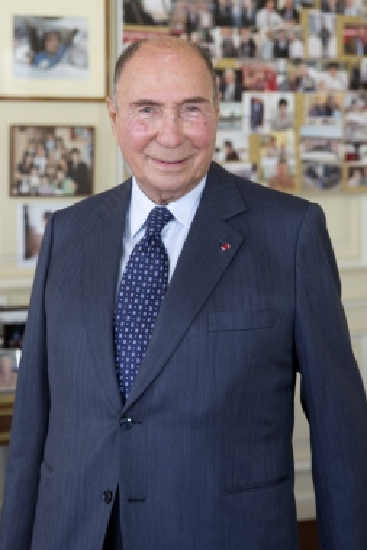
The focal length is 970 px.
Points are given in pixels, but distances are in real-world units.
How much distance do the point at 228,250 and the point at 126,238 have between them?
24 cm

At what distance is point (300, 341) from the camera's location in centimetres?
170

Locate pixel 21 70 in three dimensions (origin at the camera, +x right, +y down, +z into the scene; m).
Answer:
(-0.67, -0.84, 3.94)

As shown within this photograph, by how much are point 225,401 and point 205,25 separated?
2.92 m

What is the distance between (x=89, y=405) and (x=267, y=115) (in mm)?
2916

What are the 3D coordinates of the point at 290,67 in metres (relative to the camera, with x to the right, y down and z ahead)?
(0.49, -0.95, 4.43)

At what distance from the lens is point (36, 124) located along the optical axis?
400 centimetres

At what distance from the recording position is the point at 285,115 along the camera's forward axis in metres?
4.44

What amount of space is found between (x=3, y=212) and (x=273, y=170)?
49.6 inches

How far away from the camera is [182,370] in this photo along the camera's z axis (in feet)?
5.38

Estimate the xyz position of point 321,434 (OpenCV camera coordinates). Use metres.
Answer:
(0.24, 0.28, 1.72)

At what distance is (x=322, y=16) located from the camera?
4.47 meters

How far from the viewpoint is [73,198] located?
4061 millimetres

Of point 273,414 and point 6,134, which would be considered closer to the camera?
point 273,414

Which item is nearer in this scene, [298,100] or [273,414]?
[273,414]

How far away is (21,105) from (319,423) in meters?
2.62

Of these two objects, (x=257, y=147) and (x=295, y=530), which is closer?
(x=295, y=530)

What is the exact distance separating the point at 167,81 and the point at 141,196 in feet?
0.84

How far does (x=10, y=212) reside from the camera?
399 cm

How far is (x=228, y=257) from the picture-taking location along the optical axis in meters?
1.71

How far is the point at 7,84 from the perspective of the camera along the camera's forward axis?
392cm
